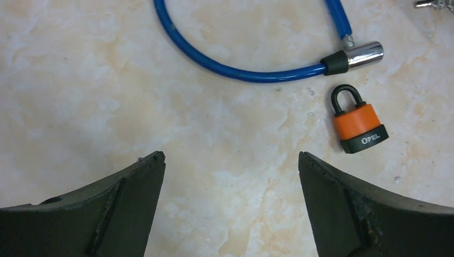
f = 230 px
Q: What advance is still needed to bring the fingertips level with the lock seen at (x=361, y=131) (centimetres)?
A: Approx. 7.1 centimetres.
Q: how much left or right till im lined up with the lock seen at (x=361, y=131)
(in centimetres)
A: Right 13.6 centimetres.
